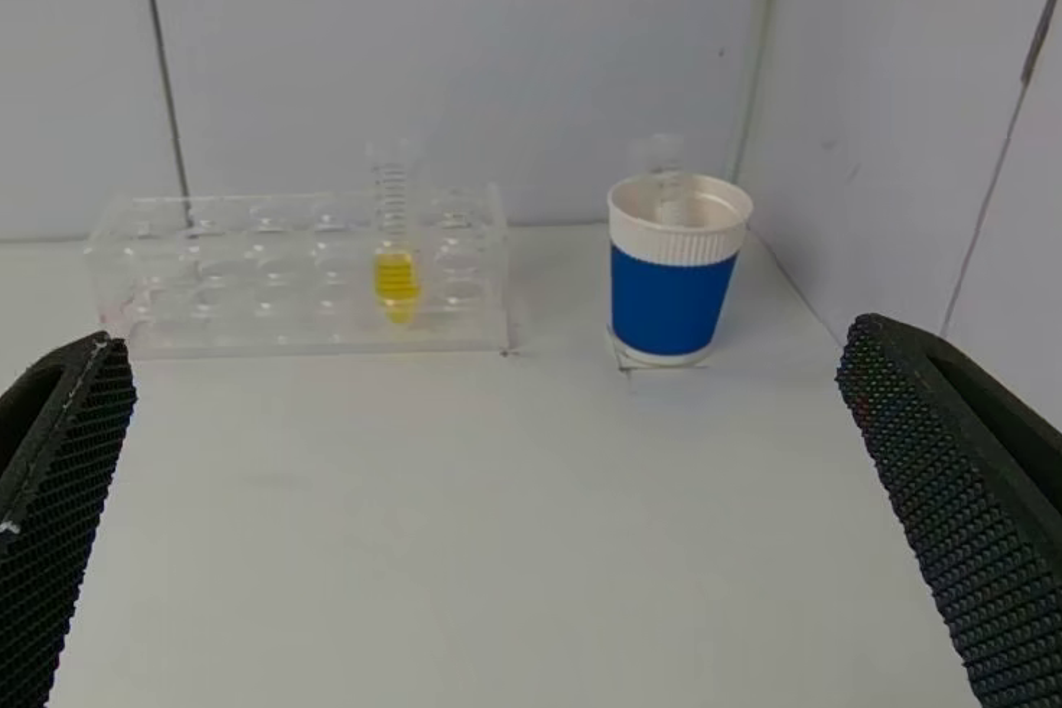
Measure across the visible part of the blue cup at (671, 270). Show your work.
Physical span ≈ 6.4 cm
Edges: (611, 271), (733, 269)
Apparent span = √((733 - 611)² + (271 - 269)²) = 122 px
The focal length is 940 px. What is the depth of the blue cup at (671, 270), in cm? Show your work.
Depth = focal length · physical span / apparent span = 940 · 6.4 / 122 = 49.3 cm
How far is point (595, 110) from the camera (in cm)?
65.9
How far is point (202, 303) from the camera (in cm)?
55.1
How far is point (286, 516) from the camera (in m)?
0.438
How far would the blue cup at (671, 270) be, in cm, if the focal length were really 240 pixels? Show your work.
Depth = focal length · physical span / apparent span = 240 · 6.4 / 122 = 12.6 cm
